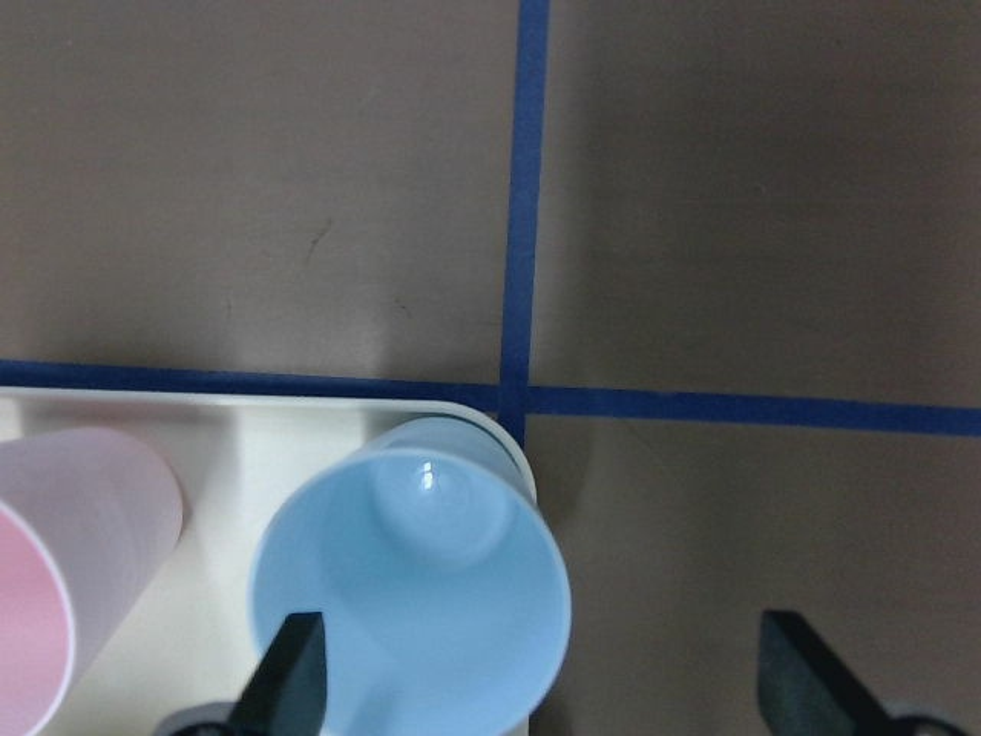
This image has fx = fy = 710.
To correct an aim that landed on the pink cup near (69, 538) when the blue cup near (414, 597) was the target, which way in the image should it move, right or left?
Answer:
right
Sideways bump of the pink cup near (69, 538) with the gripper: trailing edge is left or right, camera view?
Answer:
right
